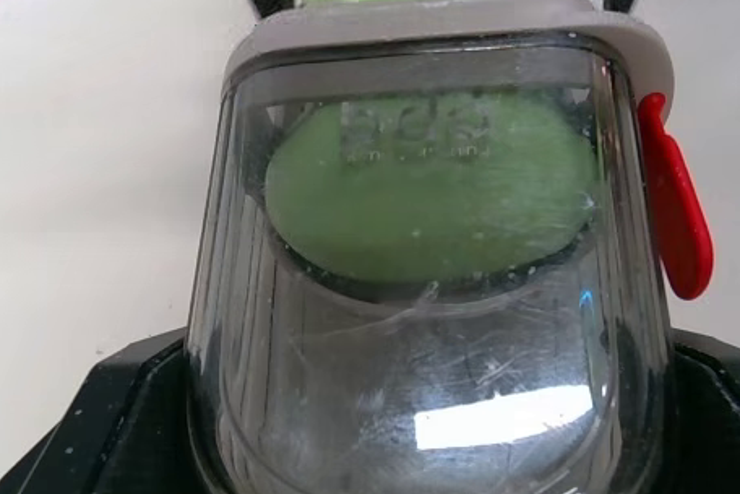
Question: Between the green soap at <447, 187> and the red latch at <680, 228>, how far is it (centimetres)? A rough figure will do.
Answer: My estimate is 4 centimetres.

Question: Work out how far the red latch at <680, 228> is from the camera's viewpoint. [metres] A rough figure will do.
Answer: About 0.09 metres from the camera.

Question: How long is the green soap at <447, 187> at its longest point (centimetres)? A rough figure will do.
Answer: Estimated 5 centimetres.

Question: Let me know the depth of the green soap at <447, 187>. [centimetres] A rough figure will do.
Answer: 8 centimetres from the camera.

